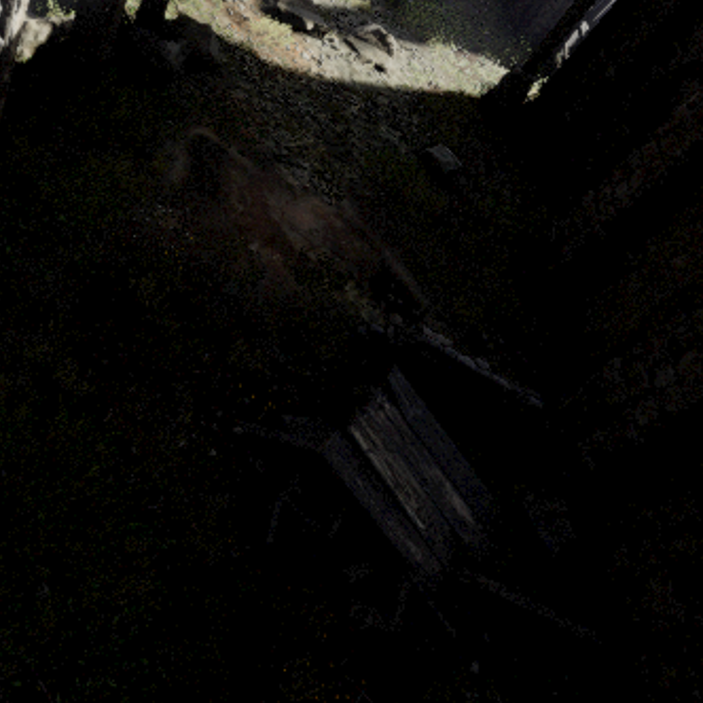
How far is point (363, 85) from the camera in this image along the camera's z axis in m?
13.9

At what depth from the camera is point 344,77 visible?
13.6 metres

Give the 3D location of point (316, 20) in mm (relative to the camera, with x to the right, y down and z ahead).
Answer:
(-735, -7351, 13977)

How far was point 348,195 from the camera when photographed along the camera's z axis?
1140 centimetres

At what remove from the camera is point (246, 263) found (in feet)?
28.6

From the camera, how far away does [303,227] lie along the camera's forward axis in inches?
392

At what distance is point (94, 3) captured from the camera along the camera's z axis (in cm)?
764

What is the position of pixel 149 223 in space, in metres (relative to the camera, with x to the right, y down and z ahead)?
(-2.59, -1.66, 8.25)

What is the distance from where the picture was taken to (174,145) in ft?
30.3

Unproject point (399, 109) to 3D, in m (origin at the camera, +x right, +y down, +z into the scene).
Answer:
(1.00, -5.23, 14.10)

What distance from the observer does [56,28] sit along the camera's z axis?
8.71 m

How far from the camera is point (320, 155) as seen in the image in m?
11.6
